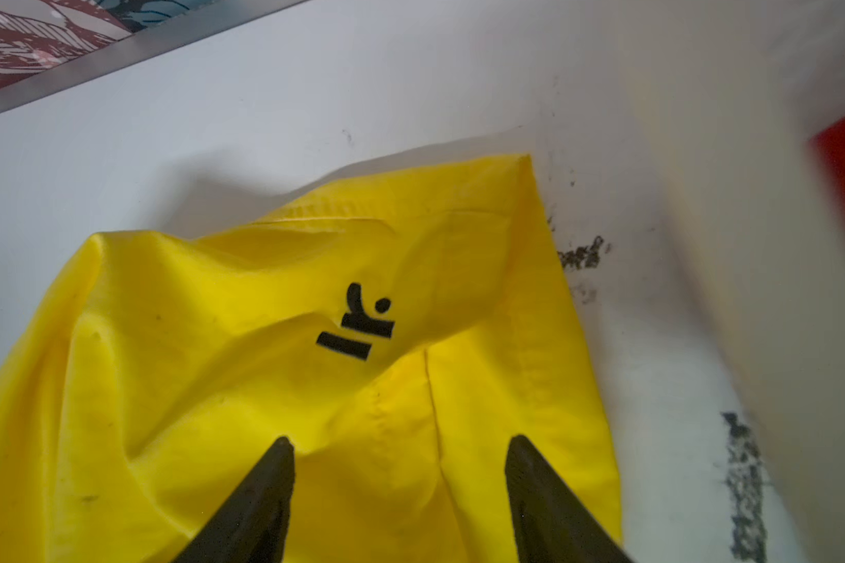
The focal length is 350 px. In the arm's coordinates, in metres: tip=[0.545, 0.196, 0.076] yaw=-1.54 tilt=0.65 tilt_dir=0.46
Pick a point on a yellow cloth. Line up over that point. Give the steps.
Yellow cloth: pixel (168, 362)
Where the gripper would land: (434, 402)
Offset right in the image ≈ -0.102 m
Offset up in the image ≈ 0.015 m
Image right, in the arm's axes = (cos(yaw), sin(yaw)) = (cos(-1.54), sin(-1.54)) = (0.031, -1.000)
Image up, in the arm's axes = (-sin(yaw), cos(yaw)) = (1.000, 0.031)
Move = offset right · image right + offset up · image up = -0.102 · (0.031, -1.000) + 0.015 · (1.000, 0.031) = (0.012, 0.102) m
Target = tip + move = (0.545, 0.196) + (0.012, 0.102) = (0.557, 0.298) m
Length of the move = √(0.012² + 0.102²) = 0.103 m
Lined up to begin with (within 0.02 m)? 0.103 ≥ 0.02, so no
